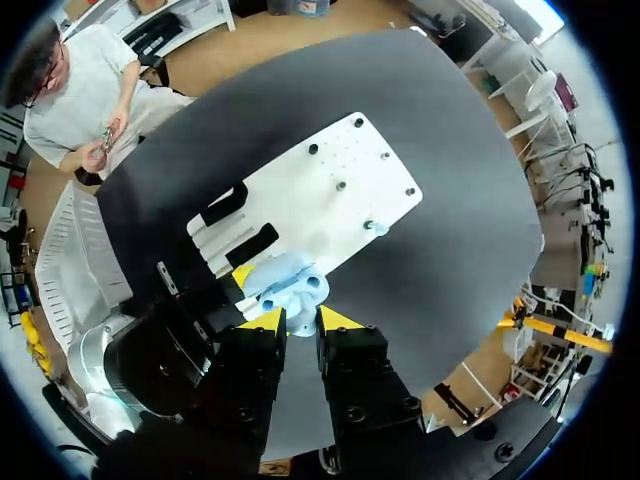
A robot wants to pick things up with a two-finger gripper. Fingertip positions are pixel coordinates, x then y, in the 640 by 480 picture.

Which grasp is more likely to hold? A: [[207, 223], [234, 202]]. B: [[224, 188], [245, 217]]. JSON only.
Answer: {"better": "B", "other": "finger_hits_object"}

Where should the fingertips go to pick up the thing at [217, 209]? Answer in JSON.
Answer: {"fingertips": [[220, 193], [237, 221]]}

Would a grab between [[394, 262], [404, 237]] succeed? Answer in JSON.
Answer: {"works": false, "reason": "misses"}

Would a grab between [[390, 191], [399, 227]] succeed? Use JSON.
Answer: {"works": false, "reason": "misses"}

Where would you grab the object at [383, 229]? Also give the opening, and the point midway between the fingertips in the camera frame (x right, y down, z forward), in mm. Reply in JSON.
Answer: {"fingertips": [[367, 241], [379, 216]], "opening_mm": 36, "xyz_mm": [82, -6, 260]}

